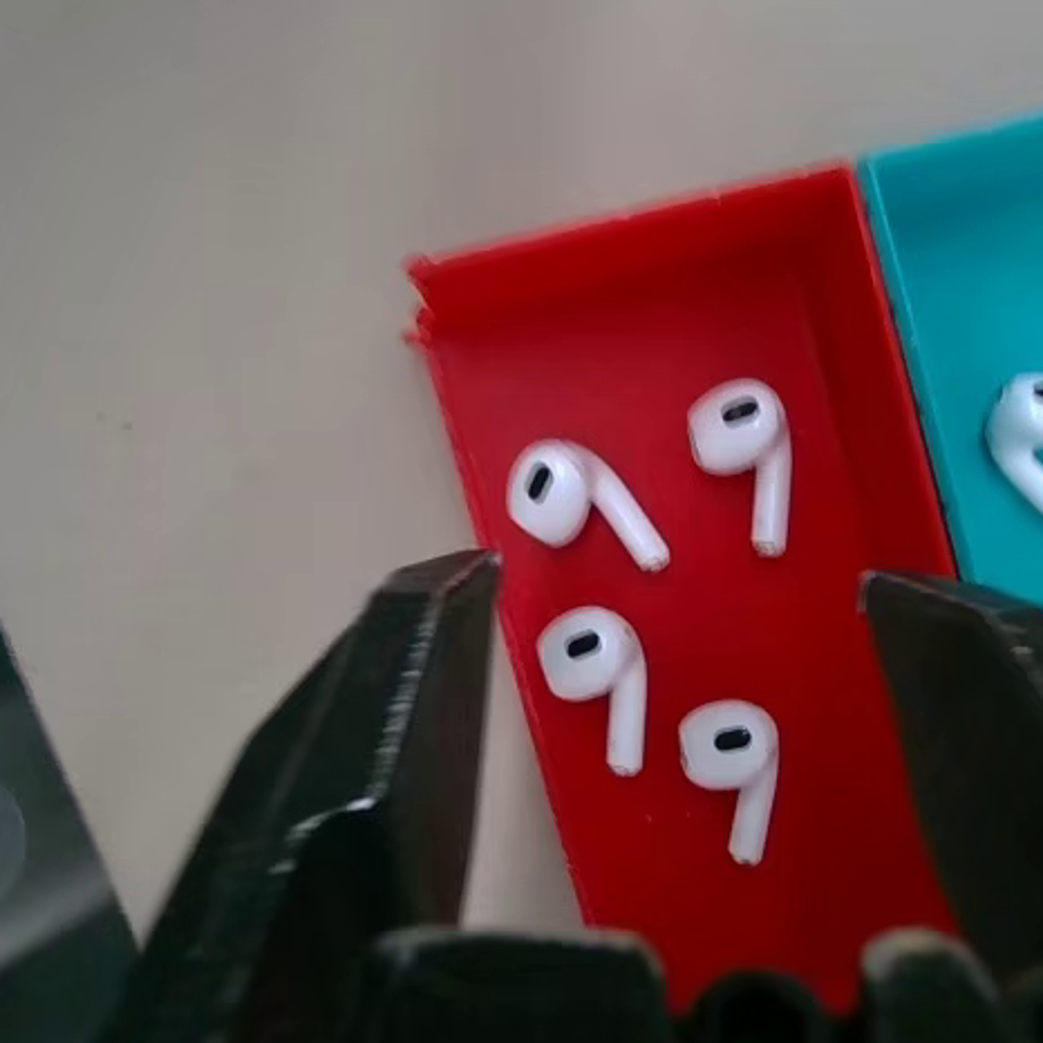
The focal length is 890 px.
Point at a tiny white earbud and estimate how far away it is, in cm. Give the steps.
Position in the image: (1039, 415)
Opposite edges: (1036, 374), (1036, 509)
Apparent size = 509 - 374 = 135 px
Actual size ≈ 2.4 cm
Depth = focal length * actual size / apparent size = 890 * 2.4 / 135 = 15.8 cm
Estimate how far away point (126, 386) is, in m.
0.147
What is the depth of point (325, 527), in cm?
14.8
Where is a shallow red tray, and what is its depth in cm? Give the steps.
Position in the image: (585, 334)
Opposite edges: (514, 663), (947, 552)
Apparent size = sqrt((947 - 514)^2 + (663 - 552)^2) = 447 px
Actual size ≈ 7.5 cm
Depth = focal length * actual size / apparent size = 890 * 7.5 / 447 = 14.9 cm
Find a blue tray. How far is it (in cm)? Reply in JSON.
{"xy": [1023, 233], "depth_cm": 16.3}
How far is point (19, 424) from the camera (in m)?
0.145
